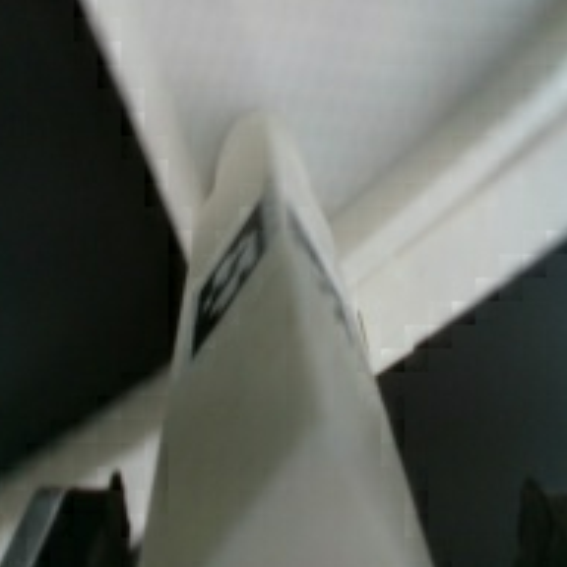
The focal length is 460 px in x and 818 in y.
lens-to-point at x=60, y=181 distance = 0.169 metres
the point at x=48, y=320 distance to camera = 0.180 metres
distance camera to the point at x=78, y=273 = 0.177 metres
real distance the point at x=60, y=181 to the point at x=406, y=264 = 0.123 metres
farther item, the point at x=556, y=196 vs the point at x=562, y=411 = the point at x=562, y=411
